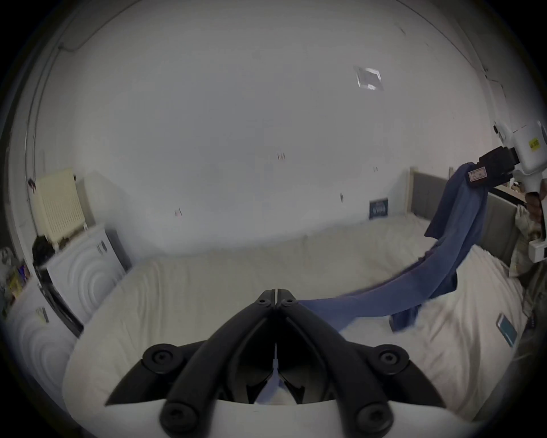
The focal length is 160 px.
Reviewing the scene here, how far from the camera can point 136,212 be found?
820 mm

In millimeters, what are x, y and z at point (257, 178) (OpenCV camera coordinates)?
(-84, -217, 838)

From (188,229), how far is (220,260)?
31.1cm

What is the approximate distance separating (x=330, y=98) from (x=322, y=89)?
6.8 centimetres

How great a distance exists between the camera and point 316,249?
0.738 m

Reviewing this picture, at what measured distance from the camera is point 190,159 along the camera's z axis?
760 millimetres

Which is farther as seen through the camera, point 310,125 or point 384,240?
point 310,125

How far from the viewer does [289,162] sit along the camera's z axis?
824 mm

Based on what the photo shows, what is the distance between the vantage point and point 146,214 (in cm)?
83.4

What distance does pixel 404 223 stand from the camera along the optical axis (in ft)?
2.510

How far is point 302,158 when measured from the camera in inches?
32.43

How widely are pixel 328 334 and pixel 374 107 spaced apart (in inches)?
46.70

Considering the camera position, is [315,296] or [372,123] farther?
[372,123]

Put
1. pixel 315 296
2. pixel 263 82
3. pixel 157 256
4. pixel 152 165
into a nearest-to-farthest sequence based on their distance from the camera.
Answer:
pixel 315 296 → pixel 263 82 → pixel 152 165 → pixel 157 256

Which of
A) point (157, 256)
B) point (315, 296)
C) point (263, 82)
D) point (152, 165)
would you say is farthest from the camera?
point (157, 256)

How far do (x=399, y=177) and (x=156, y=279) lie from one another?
163.5 cm

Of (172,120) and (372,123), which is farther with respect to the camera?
(372,123)

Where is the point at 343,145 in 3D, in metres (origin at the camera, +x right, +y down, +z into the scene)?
(0.398, -0.426, 0.814)

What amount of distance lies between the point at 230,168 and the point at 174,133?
390 millimetres

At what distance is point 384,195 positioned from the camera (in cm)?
95.4

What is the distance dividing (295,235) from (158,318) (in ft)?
2.560

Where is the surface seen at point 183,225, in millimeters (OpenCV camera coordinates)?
(-544, 36, 883)

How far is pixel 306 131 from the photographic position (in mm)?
771
